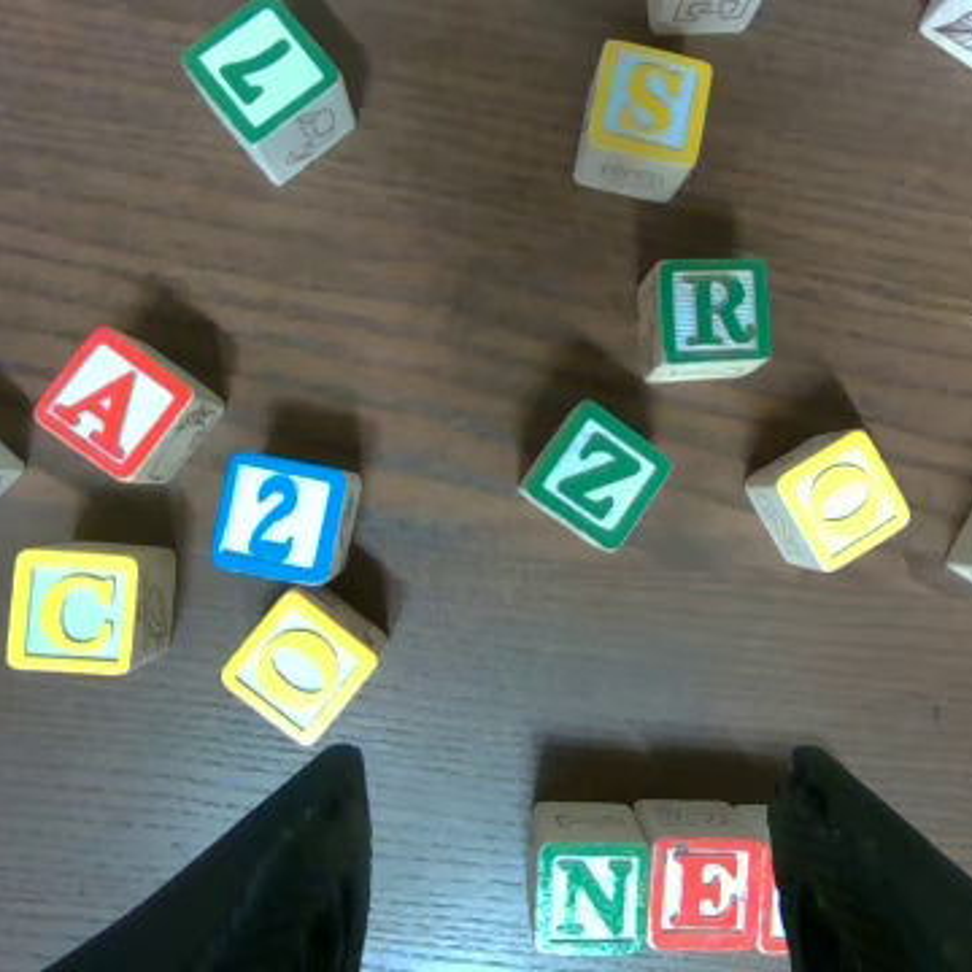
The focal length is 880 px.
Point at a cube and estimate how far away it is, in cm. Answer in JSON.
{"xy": [122, 406], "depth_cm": 21.8}
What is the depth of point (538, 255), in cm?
26.0
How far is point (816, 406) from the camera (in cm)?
26.9
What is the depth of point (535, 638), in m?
0.259
